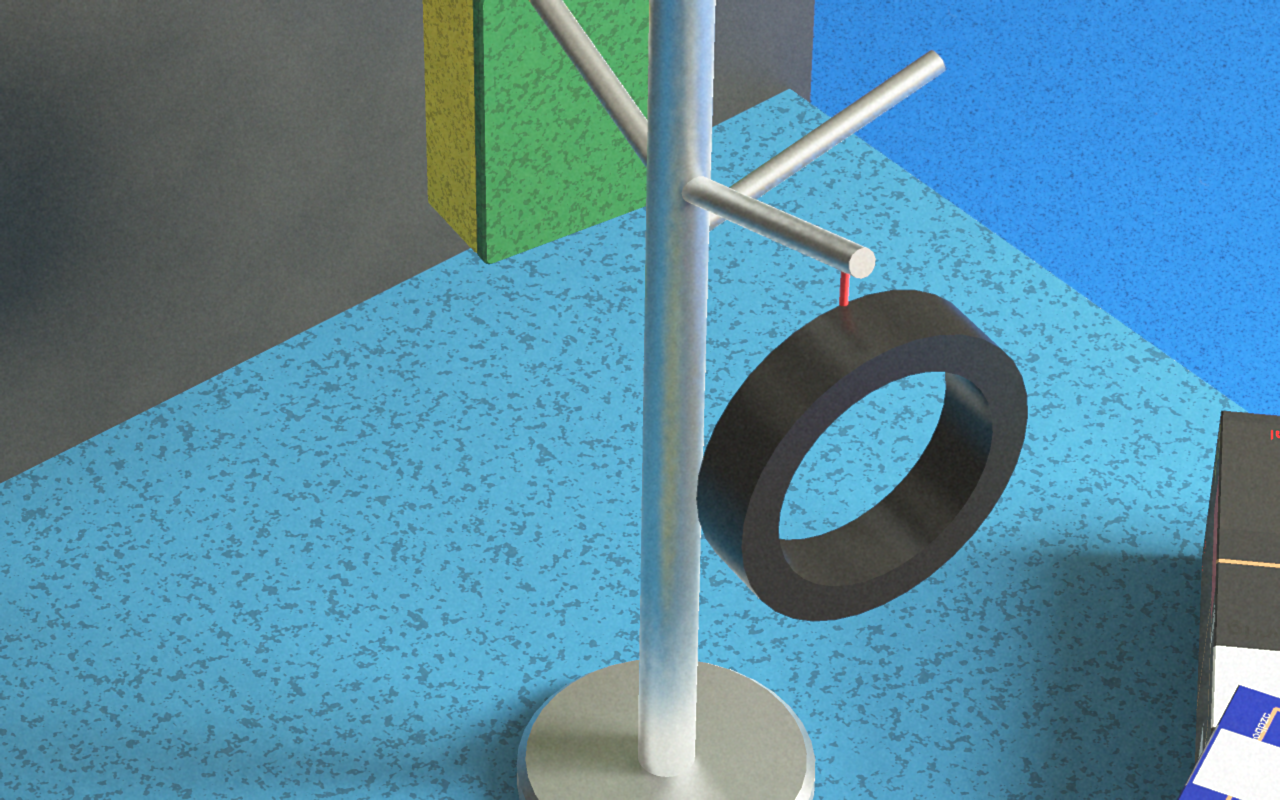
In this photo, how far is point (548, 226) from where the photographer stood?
145.8 cm

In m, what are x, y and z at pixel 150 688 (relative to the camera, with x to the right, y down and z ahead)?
(-0.171, 0.101, 1.518)

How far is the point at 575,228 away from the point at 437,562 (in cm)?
16.3

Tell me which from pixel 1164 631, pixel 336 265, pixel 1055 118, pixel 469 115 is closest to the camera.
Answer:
pixel 469 115

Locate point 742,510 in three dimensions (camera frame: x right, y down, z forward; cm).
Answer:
(2.9, 3.2, 124.3)

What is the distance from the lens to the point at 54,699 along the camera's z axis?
151.3 cm

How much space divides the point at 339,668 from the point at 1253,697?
363mm

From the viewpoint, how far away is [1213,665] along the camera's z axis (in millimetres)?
1431

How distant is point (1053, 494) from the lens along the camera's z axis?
160.0 centimetres

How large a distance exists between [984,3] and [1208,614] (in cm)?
146.8

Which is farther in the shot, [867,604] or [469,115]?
[469,115]

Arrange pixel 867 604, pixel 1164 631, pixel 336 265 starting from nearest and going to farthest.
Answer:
pixel 867 604 → pixel 1164 631 → pixel 336 265

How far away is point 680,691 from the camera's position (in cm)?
144.3

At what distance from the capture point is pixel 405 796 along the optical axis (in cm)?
148.0

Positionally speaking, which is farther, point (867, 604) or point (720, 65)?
point (720, 65)

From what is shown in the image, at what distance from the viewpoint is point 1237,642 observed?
1439 mm

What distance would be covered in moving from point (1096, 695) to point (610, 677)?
0.560ft

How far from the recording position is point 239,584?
155.8cm

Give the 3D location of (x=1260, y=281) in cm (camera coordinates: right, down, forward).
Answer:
(38.5, -7.3, 269.7)

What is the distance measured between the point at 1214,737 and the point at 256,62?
0.471 m

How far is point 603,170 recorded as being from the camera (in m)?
1.457

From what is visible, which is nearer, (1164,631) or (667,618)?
(667,618)

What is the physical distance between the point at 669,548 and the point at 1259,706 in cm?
20.5
